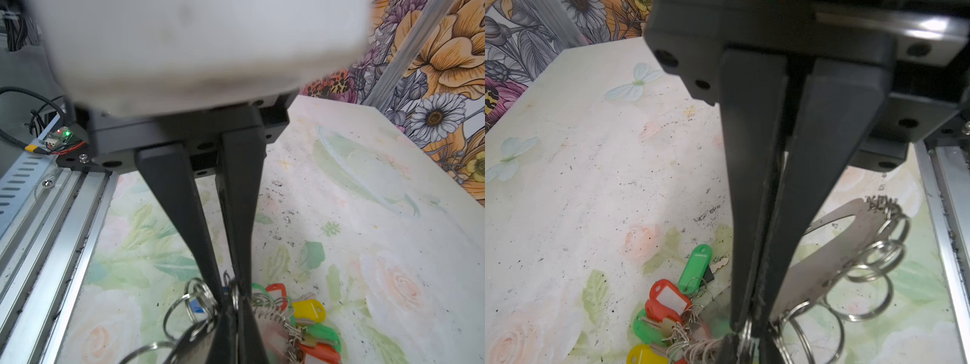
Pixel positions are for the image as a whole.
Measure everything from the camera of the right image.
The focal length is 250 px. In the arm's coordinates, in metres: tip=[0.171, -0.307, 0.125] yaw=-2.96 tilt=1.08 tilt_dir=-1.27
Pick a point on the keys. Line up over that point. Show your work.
Keys: at (671, 303)
Spot straight below the gripper: (746, 349)
Gap right in the image: about -0.083 m
Gap up in the image: about 0.044 m
Image right, in the arm's axes = (cos(yaw), sin(yaw)) = (cos(-2.96), sin(-2.96)) = (-0.984, -0.181)
Image up, in the arm's axes = (-sin(yaw), cos(yaw)) = (0.181, -0.984)
Move = gap right * image right + gap up * image up = -0.083 * (-0.984, -0.181) + 0.044 * (0.181, -0.984) = (0.090, -0.028) m
New position = tip + move = (0.171, -0.307) + (0.090, -0.028) = (0.261, -0.335) m
Distance to move = sqrt(0.090^2 + (-0.028)^2) = 0.094 m
Lined up to begin with (within 0.02 m)? 0.094 >= 0.02, so no
